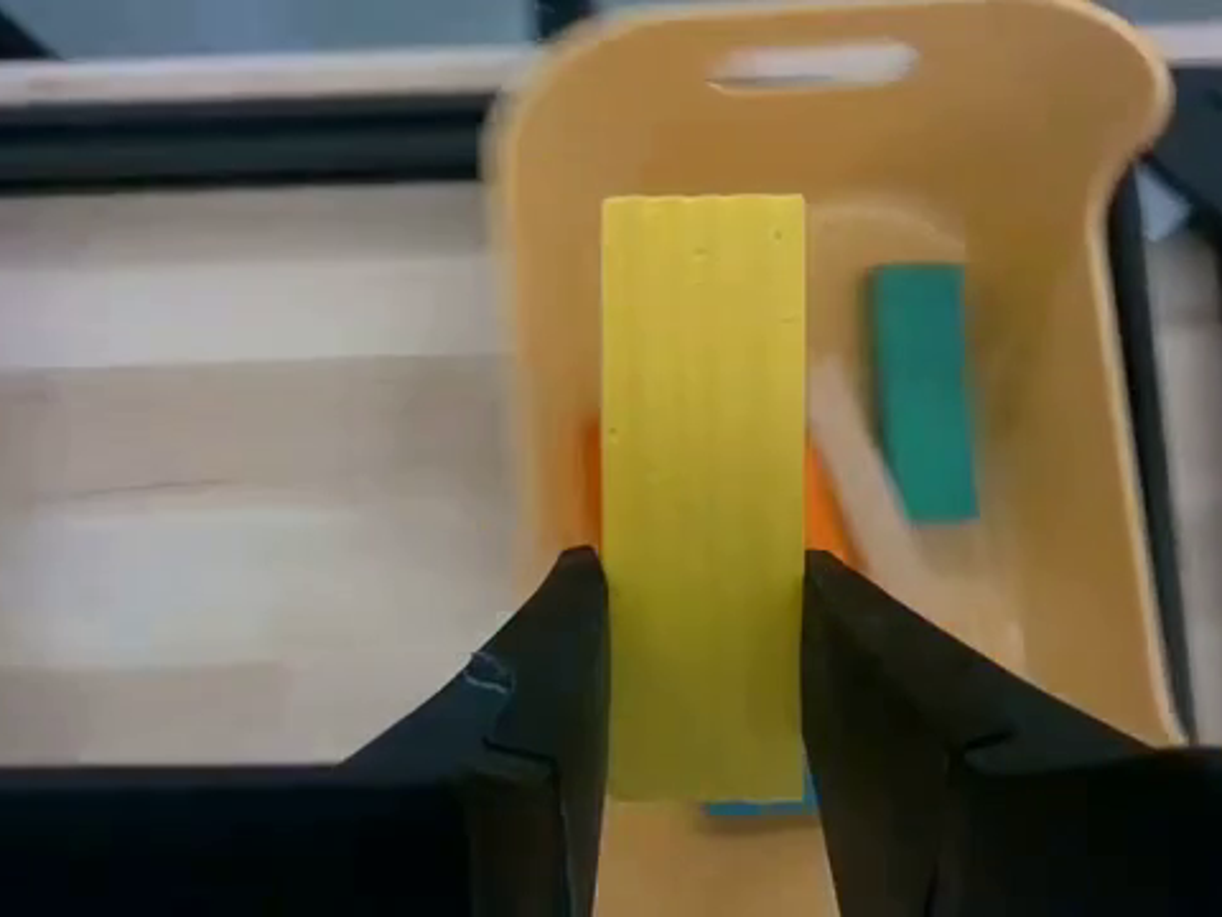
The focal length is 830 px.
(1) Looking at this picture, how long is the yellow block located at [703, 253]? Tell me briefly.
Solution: Estimated 7 centimeters.
